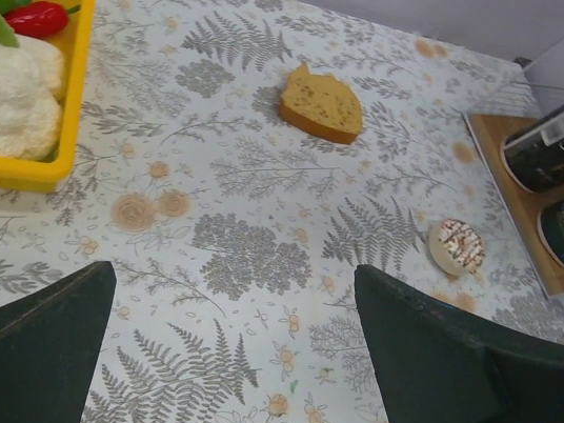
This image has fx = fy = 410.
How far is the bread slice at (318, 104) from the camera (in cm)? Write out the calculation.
Real size ≈ 10.8 cm
Edge pixels: (285, 89), (362, 124)
Size in the image = √((362 - 285)² + (124 - 89)²) = 85 px
Distance from the camera = focal length × real size / size in the image = 410 × 10.8 / 85 = 52.1 cm
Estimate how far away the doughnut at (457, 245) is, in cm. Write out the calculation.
Real size ≈ 6.8 cm
Edge pixels: (434, 226), (476, 268)
Size in the image = √((476 - 434)² + (268 - 226)²) = 59 px
Distance from the camera = focal length × real size / size in the image = 410 × 6.8 / 59 = 47.3 cm
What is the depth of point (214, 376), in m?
0.36
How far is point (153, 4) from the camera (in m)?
0.51
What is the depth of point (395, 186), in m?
0.53
